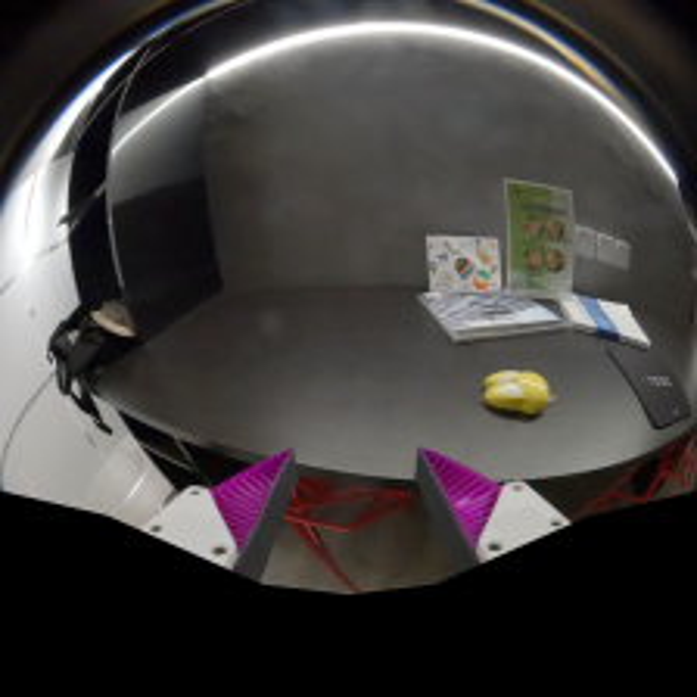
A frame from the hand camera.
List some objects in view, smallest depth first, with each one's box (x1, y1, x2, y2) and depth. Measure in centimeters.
1. yellow toy: [485, 370, 554, 414], 29.5 cm
2. green menu sign: [504, 180, 576, 296], 49.9 cm
3. white illustrated card: [426, 236, 501, 292], 65.2 cm

